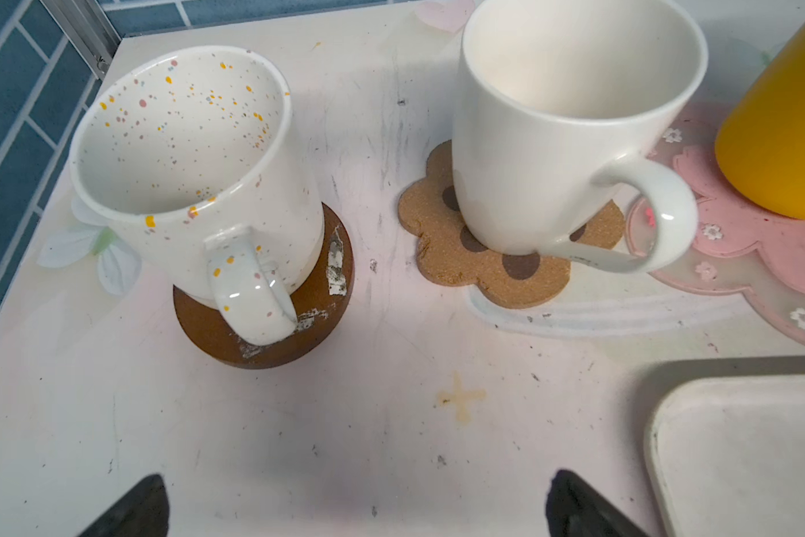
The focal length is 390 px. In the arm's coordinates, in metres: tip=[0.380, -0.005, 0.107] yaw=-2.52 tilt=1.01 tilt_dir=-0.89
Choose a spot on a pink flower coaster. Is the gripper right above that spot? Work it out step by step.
Pink flower coaster: pixel (785, 270)
Going straight down, the gripper lands at: (379, 486)
Gap right in the image ≈ 0.217 m
Gap up in the image ≈ 0.092 m
Image right, in the arm's axes = (cos(yaw), sin(yaw)) = (cos(-2.52), sin(-2.52)) = (-0.813, -0.582)
Image up, in the arm's axes = (-sin(yaw), cos(yaw)) = (0.582, -0.813)
Move = gap right * image right + gap up * image up = 0.217 * (-0.813, -0.582) + 0.092 * (0.582, -0.813) = (-0.123, -0.201) m
New position = tip + move = (0.380, -0.005) + (-0.123, -0.201) = (0.257, -0.206) m
Length of the move = sqrt((-0.123)^2 + (-0.201)^2) = 0.236 m
Lined up (within 0.02 m)? 0.236 >= 0.02, so no
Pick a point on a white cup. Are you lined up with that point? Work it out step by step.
White cup: pixel (565, 128)
Going straight down, the gripper lands at: (379, 486)
Gap right in the image ≈ 0.070 m
Gap up in the image ≈ 0.093 m
Image right, in the arm's axes = (cos(yaw), sin(yaw)) = (cos(-2.52), sin(-2.52)) = (-0.813, -0.582)
Image up, in the arm's axes = (-sin(yaw), cos(yaw)) = (0.582, -0.813)
Move = gap right * image right + gap up * image up = 0.070 * (-0.813, -0.582) + 0.093 * (0.582, -0.813) = (-0.003, -0.116) m
New position = tip + move = (0.380, -0.005) + (-0.003, -0.116) = (0.377, -0.121) m
Length of the move = sqrt((-0.003)^2 + (-0.116)^2) = 0.116 m
Lined up (within 0.02 m)? 0.116 >= 0.02, so no
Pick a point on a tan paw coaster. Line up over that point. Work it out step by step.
Tan paw coaster: pixel (473, 259)
Going straight down, the gripper lands at: (379, 486)
Gap right in the image ≈ 0.058 m
Gap up in the image ≈ 0.105 m
Image right, in the arm's axes = (cos(yaw), sin(yaw)) = (cos(-2.52), sin(-2.52)) = (-0.813, -0.582)
Image up, in the arm's axes = (-sin(yaw), cos(yaw)) = (0.582, -0.813)
Move = gap right * image right + gap up * image up = 0.058 * (-0.813, -0.582) + 0.105 * (0.582, -0.813) = (0.014, -0.119) m
New position = tip + move = (0.380, -0.005) + (0.014, -0.119) = (0.394, -0.124) m
Length of the move = sqrt(0.014^2 + (-0.119)^2) = 0.120 m
Lined up before the move (within 0.02 m)? 0.120 >= 0.02, so no
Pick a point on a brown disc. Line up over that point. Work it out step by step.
Brown disc: pixel (325, 294)
Going straight down, the gripper lands at: (379, 486)
Gap right in the image ≈ -0.027 m
Gap up in the image ≈ 0.086 m
Image right, in the arm's axes = (cos(yaw), sin(yaw)) = (cos(-2.52), sin(-2.52)) = (-0.813, -0.582)
Image up, in the arm's axes = (-sin(yaw), cos(yaw)) = (0.582, -0.813)
Move = gap right * image right + gap up * image up = -0.027 * (-0.813, -0.582) + 0.086 * (0.582, -0.813) = (0.072, -0.054) m
New position = tip + move = (0.380, -0.005) + (0.072, -0.054) = (0.452, -0.059) m
Length of the move = sqrt(0.072^2 + (-0.054)^2) = 0.090 m
Lined up before the move (within 0.02 m)? 0.090 >= 0.02, so no
